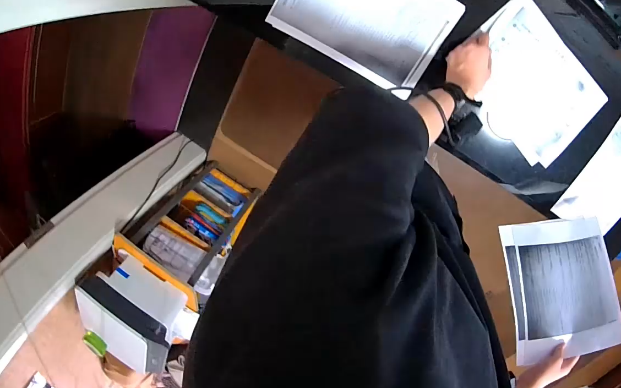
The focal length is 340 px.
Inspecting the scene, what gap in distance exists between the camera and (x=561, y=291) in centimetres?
49.8

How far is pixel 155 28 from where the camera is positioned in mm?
1430

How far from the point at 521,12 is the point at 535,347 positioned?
618 millimetres

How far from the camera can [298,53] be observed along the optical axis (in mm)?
605

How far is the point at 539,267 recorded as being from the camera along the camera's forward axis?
21.21 inches

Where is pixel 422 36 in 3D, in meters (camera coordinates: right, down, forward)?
(0.197, -0.280, 0.532)

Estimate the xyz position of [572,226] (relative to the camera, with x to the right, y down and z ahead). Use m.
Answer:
(0.541, 0.088, 0.552)

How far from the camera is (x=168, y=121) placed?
164.6cm

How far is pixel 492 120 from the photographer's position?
580 mm

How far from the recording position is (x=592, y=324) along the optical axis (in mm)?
427

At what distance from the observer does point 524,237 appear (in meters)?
0.586

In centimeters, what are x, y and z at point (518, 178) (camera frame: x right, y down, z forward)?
(43.2, -2.3, 61.2)

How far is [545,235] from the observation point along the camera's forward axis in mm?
571
